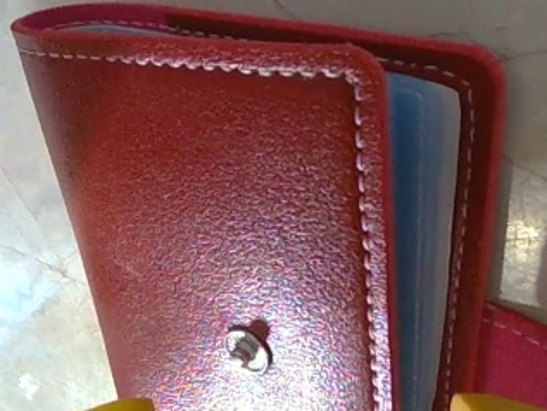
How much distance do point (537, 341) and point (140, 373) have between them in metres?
0.07

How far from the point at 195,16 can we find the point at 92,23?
1.9cm

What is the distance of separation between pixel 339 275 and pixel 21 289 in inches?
5.12

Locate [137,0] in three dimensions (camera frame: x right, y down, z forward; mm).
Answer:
(-24, -36, 120)

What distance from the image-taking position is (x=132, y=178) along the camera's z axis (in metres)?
0.11

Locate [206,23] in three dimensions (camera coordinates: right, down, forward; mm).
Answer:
(-11, -30, 111)

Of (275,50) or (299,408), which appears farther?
(299,408)

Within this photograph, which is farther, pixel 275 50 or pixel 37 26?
pixel 37 26

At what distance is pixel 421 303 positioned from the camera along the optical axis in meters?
0.10

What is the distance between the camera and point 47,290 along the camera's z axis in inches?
7.36

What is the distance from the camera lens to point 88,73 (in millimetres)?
101

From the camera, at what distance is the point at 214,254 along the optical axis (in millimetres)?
106

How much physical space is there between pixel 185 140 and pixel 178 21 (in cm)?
2.7

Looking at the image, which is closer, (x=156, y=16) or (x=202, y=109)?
(x=202, y=109)

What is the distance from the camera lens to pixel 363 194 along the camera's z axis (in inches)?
3.38

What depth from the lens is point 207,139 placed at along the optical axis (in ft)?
0.31

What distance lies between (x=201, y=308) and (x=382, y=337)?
0.110 feet

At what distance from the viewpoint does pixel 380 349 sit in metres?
0.10

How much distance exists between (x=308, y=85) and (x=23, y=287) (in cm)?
14.0

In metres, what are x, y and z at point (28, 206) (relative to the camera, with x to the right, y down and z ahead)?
(-0.062, 0.000, 0.173)

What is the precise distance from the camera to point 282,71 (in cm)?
8.3
